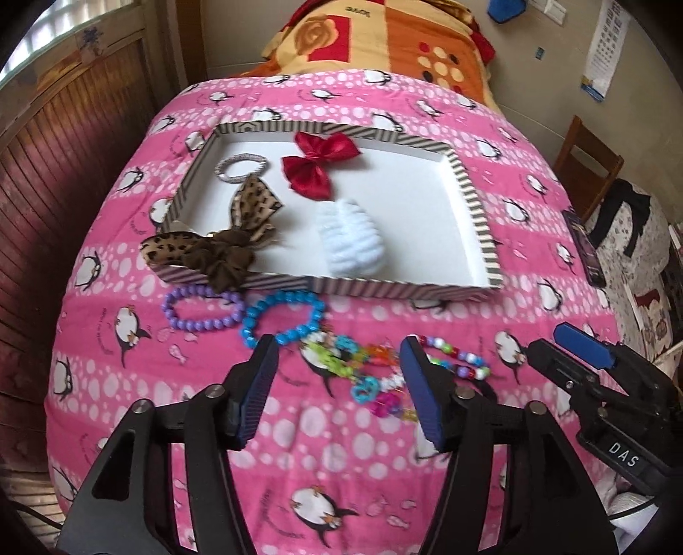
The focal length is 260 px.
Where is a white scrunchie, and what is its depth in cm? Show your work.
Pixel: (351, 245)
Edge pixels: (323, 245), (379, 232)
Span in the image = sqrt((379 - 323)**2 + (245 - 232)**2) = 57 px
True span ~ 4.8 cm
Depth = focal length * true span / span in the image = 260 * 4.8 / 57 = 21.9 cm
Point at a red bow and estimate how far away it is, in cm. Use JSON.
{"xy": [318, 164], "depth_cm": 28.8}
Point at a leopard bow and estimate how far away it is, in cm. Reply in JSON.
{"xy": [222, 243], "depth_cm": 19.3}
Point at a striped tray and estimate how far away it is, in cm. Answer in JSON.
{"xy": [480, 222], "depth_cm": 25.9}
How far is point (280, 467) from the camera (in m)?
0.163
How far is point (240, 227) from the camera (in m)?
0.231
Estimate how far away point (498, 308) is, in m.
0.249
